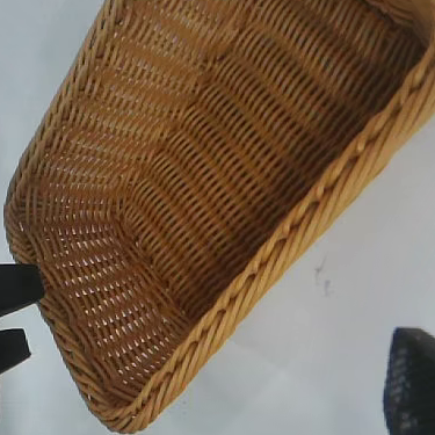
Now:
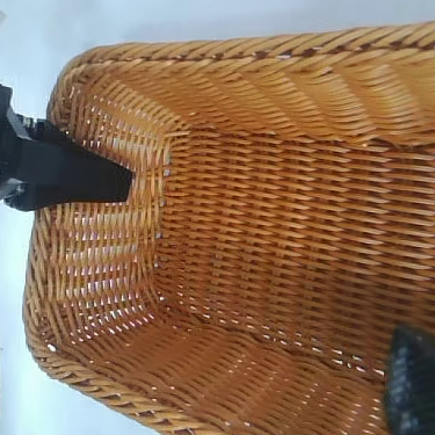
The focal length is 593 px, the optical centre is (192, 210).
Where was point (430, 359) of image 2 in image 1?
on the gripper
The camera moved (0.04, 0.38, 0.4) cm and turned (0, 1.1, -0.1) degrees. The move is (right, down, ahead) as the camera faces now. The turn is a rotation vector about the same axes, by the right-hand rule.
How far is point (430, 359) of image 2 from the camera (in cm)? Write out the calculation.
Match in image 1: it moves with the camera, so can't triangulate
Estimated depth ≈ 10.3 cm
